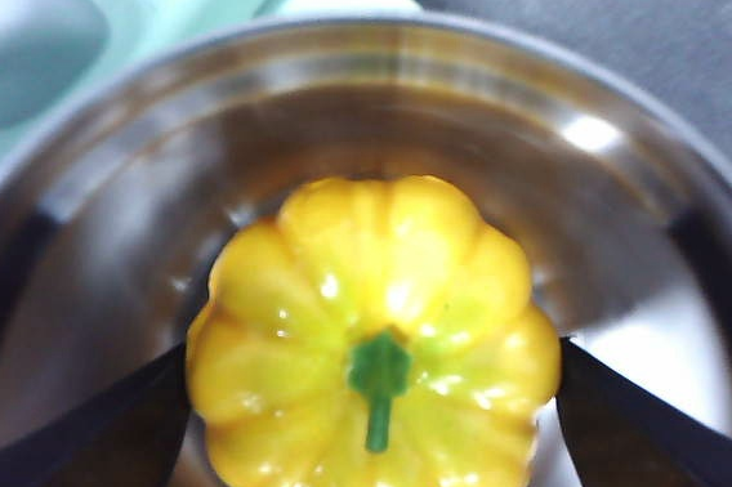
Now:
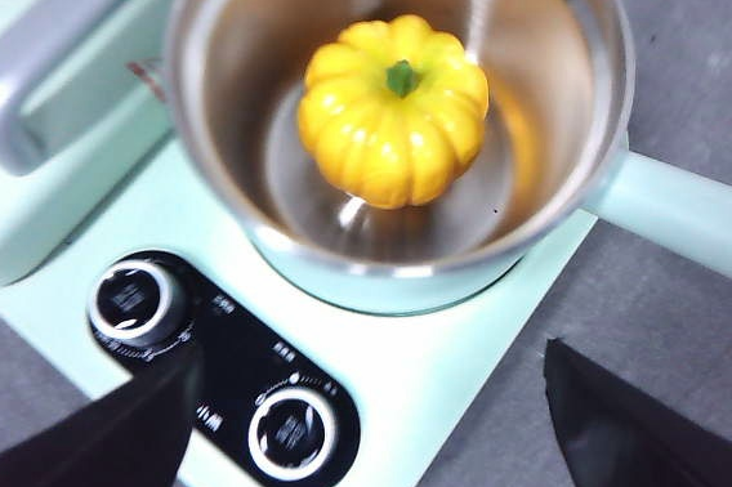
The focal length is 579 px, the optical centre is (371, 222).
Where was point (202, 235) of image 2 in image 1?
hidden
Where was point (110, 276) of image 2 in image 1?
out of view
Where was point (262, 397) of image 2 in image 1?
out of view
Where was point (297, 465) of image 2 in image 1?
out of view
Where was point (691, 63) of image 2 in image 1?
out of view
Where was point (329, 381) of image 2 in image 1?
out of view
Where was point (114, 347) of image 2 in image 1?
out of view
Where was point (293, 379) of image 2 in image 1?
out of view
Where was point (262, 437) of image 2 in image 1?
out of view
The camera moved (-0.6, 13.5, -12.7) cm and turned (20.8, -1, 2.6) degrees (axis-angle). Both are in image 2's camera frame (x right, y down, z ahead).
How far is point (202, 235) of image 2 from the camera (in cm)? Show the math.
In image 1: hidden, so can't triangulate
Depth ≈ 26.5 cm
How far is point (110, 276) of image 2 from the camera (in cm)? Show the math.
In image 1: out of view, so can't triangulate
Depth ≈ 23.8 cm
